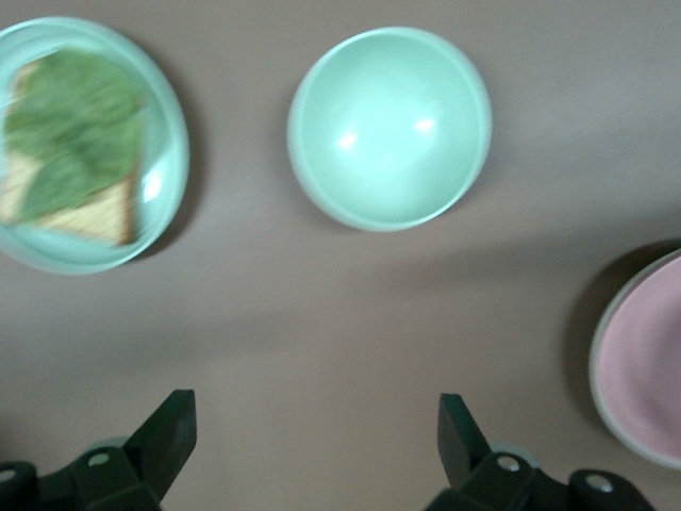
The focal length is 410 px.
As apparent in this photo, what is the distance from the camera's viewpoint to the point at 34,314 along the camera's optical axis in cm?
38.8

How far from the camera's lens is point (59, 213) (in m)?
0.342

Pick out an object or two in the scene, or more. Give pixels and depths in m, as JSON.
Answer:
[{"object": "green bowl", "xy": [389, 128], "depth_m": 0.328}]

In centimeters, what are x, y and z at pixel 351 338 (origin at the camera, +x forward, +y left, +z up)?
(37.2, -0.7, -7.0)

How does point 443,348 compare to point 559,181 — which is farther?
point 443,348

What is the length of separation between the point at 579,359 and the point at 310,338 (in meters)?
0.240

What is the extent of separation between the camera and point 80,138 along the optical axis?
0.324 metres

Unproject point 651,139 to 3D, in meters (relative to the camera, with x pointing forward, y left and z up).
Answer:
(0.326, -0.246, 0.096)

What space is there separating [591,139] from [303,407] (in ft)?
1.111

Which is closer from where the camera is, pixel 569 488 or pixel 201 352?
pixel 569 488

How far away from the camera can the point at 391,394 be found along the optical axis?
380 millimetres

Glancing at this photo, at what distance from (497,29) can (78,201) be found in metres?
0.360

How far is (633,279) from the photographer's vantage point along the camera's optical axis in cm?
33.2

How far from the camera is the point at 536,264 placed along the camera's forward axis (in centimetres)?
35.0

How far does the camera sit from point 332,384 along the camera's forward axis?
1.253 feet

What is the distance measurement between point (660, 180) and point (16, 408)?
0.625 metres

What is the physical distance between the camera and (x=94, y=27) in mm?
321

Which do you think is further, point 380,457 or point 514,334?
point 380,457
